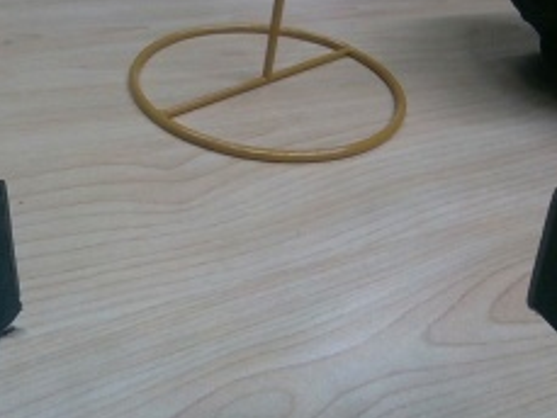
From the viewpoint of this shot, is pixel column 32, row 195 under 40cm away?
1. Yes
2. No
1.
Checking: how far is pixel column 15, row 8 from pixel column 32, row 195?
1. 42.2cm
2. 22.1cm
2.
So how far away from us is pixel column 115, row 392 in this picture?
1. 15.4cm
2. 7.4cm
1.
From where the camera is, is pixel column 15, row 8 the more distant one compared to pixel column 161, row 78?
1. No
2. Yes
2.
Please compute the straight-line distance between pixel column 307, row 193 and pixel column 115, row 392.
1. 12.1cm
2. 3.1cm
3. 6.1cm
1.
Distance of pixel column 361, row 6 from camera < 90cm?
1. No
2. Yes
2.
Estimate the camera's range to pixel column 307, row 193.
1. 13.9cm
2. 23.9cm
2.
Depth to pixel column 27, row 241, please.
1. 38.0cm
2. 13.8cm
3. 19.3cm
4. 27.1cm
3.
